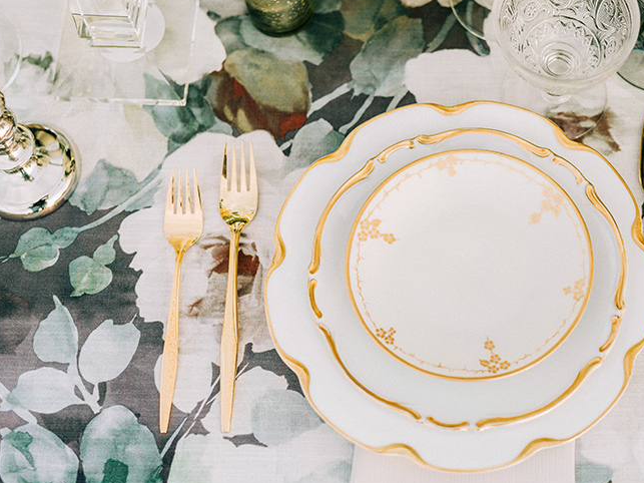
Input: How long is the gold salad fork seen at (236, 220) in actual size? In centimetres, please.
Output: 20.6
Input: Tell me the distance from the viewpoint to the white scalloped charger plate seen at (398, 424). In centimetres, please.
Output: 53.8
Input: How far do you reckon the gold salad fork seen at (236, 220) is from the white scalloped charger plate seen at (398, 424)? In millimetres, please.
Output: 188
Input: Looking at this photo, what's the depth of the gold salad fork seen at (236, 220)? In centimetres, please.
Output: 61.3
